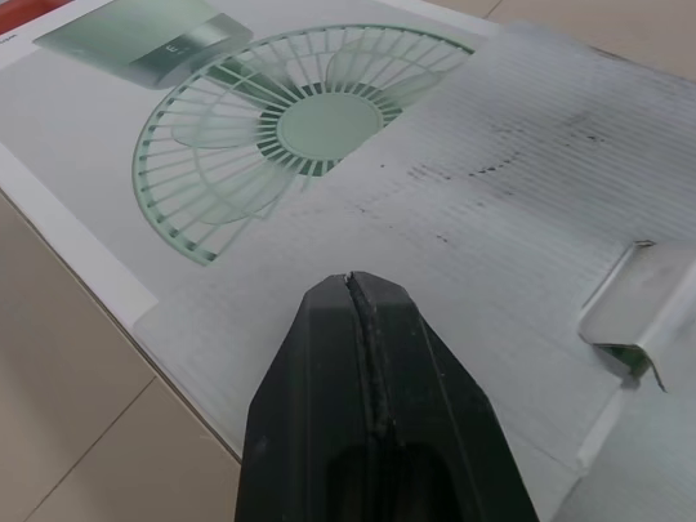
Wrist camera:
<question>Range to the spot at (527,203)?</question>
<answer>119 mm</answer>
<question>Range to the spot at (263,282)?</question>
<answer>110 mm</answer>
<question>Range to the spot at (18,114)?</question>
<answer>165 mm</answer>
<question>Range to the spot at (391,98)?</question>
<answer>152 mm</answer>
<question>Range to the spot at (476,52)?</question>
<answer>159 mm</answer>
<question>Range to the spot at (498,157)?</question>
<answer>129 mm</answer>
